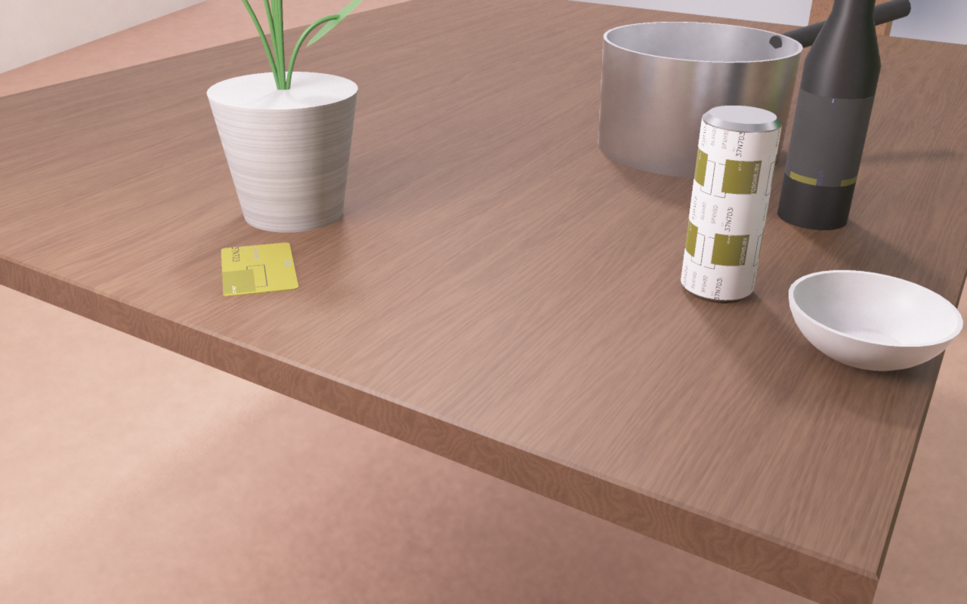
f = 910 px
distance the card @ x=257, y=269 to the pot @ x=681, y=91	43.5 cm
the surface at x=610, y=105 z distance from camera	93.0 cm
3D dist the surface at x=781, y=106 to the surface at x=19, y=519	119.5 cm
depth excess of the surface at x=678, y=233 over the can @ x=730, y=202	15.3 cm
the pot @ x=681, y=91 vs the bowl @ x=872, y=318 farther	the pot
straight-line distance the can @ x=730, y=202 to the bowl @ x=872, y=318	12.8 cm
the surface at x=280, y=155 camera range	72.1 cm
